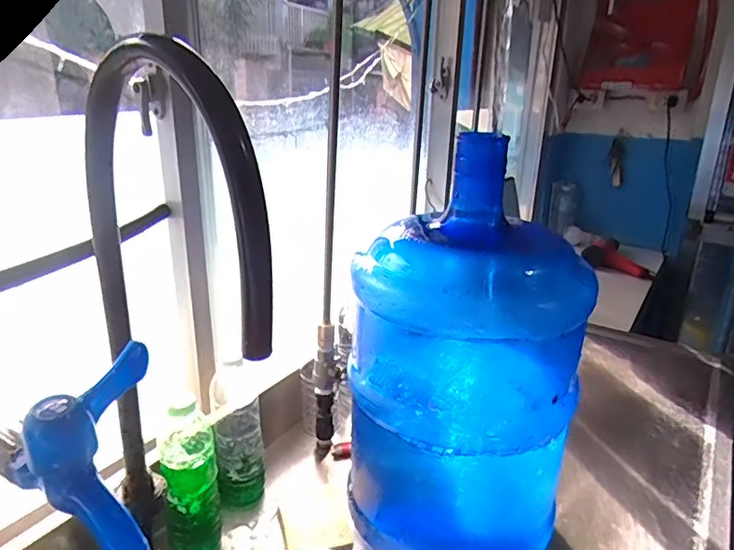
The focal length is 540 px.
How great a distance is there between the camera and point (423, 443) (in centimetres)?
54.0

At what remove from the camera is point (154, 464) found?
595 millimetres

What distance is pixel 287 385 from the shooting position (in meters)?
0.862

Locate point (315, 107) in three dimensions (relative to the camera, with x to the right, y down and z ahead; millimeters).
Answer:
(-84, -273, 879)

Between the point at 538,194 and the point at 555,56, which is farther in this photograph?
the point at 538,194

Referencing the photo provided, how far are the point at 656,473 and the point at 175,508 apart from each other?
67.4 centimetres

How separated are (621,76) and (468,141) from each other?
127.7 cm

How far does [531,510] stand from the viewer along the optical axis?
623 millimetres

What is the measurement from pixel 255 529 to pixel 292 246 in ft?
1.432

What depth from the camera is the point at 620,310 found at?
1409 millimetres

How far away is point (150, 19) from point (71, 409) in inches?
21.30

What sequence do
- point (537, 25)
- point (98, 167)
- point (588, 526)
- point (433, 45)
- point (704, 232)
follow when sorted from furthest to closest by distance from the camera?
point (704, 232)
point (537, 25)
point (433, 45)
point (588, 526)
point (98, 167)

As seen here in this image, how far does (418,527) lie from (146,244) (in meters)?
0.492

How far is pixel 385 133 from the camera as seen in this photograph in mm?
1072

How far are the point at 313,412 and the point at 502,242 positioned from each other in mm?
448

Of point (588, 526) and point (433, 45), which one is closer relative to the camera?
point (588, 526)

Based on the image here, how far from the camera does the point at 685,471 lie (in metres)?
0.801

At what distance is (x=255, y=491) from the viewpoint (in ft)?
2.382

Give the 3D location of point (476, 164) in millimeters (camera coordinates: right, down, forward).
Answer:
(108, -109, 534)

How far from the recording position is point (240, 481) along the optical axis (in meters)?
0.710

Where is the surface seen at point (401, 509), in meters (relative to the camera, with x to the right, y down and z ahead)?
(0.040, 0.266, 0.613)

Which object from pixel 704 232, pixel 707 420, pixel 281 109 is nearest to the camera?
pixel 281 109

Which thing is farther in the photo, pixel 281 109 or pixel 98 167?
pixel 281 109
